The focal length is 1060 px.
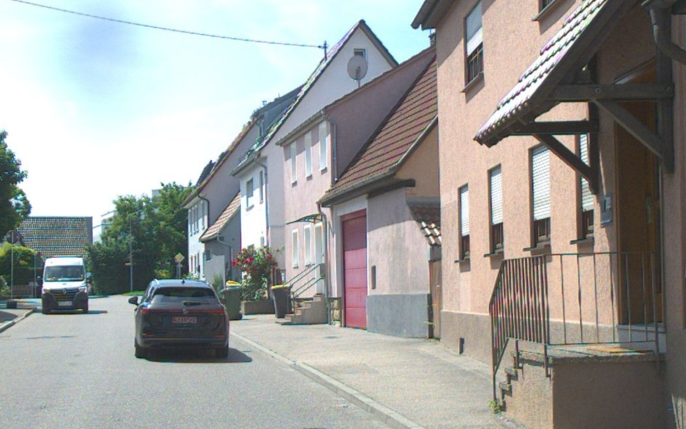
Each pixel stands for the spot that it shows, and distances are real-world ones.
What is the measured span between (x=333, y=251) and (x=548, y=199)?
17720 mm

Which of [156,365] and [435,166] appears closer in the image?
[156,365]

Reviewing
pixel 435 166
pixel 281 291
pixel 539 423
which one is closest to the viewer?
pixel 539 423

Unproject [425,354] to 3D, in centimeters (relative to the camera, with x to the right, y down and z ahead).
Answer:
(140, 228, 1807)

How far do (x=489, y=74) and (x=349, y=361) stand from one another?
4902mm

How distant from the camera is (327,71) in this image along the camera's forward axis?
41213 mm

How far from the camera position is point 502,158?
15.2 meters

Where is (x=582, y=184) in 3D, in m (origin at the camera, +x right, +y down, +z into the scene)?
(2.59, -0.31, 11.69)

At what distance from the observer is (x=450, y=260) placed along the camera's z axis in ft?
64.3

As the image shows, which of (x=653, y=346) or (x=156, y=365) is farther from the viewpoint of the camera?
(x=156, y=365)

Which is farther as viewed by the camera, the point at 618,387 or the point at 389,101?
the point at 389,101

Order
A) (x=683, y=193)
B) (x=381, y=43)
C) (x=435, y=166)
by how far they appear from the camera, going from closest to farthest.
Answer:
(x=683, y=193), (x=435, y=166), (x=381, y=43)

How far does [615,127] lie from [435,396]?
363 centimetres

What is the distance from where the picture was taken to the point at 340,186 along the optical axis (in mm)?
29714

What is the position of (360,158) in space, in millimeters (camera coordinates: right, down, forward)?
(498, -1516, 30260)

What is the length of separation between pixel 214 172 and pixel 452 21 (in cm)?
4175

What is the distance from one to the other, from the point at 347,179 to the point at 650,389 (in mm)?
20705

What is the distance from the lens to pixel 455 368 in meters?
15.2

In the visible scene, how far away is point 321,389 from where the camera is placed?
14256mm

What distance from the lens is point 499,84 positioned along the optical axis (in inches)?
614

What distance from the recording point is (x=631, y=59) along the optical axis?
1004 centimetres

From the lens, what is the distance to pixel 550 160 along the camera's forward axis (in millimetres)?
13017

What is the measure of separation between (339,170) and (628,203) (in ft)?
67.4
